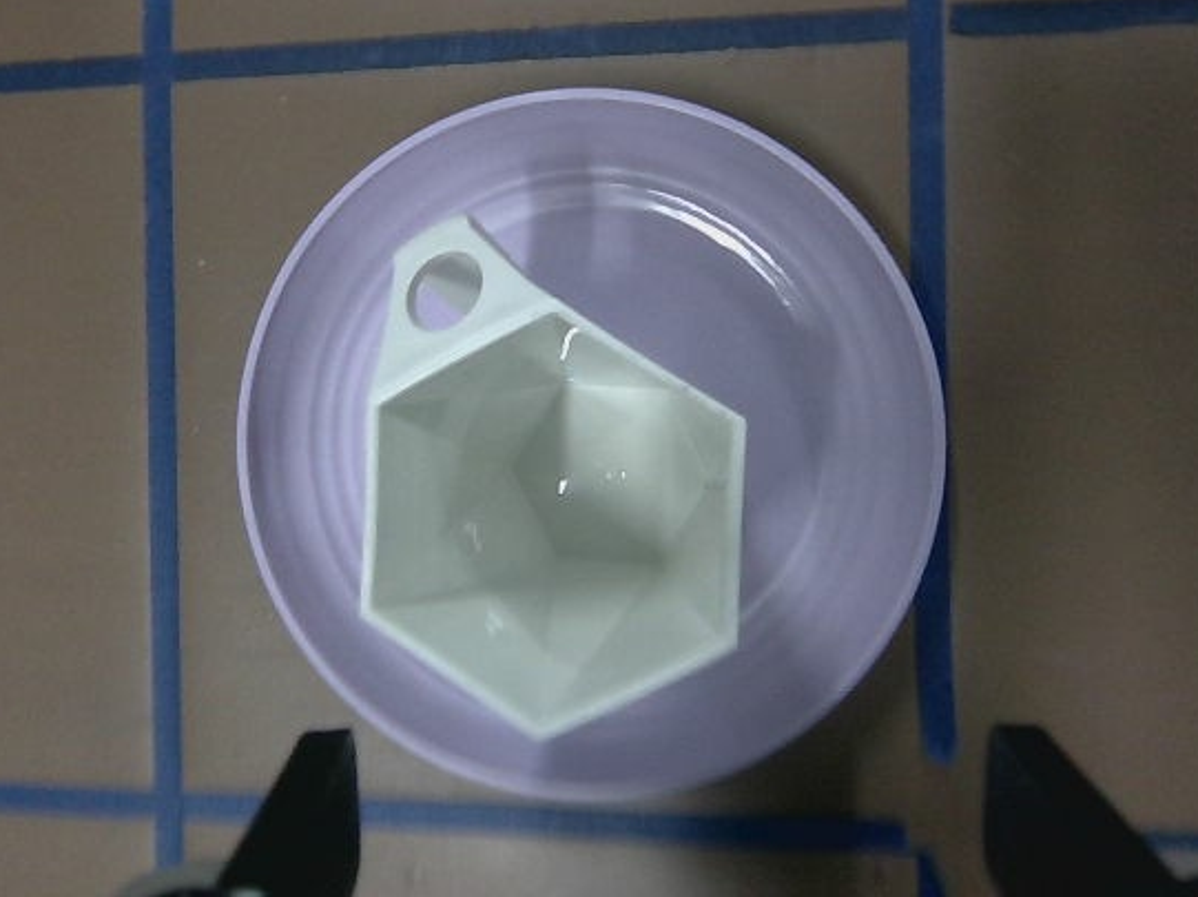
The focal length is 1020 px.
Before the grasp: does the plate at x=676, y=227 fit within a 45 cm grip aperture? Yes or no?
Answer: yes
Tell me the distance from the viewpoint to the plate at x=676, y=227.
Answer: 0.299 m
